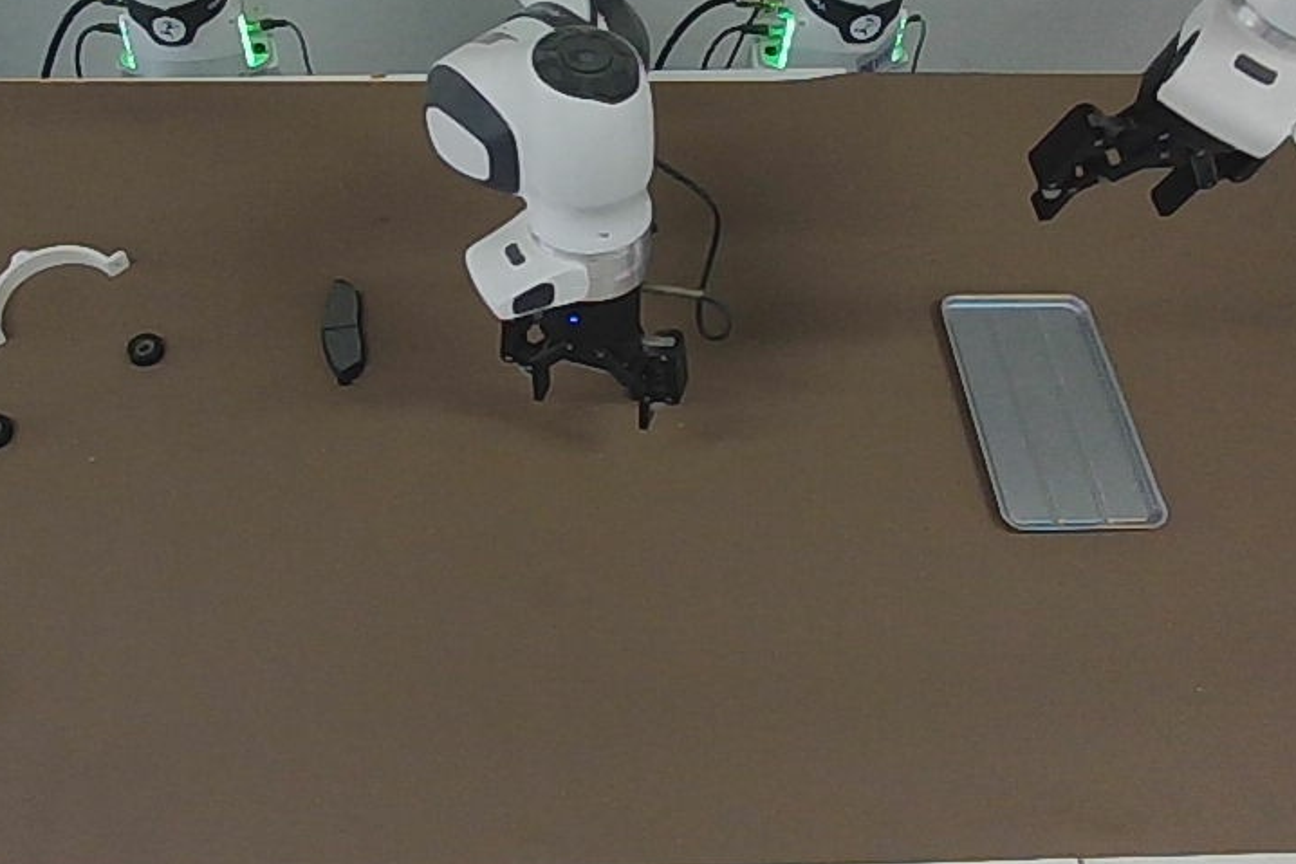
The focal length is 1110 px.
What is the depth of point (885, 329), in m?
1.05
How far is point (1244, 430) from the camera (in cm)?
99.9
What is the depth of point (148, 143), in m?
1.18
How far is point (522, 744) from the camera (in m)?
0.83
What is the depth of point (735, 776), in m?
0.82
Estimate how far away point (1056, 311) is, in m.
1.06
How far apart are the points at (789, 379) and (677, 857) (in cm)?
42.0
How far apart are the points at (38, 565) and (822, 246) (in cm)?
77.4
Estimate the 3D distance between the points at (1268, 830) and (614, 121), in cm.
70.4
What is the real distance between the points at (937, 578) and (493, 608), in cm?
36.6
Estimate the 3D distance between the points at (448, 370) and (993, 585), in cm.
49.6
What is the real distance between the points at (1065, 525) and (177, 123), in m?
0.96
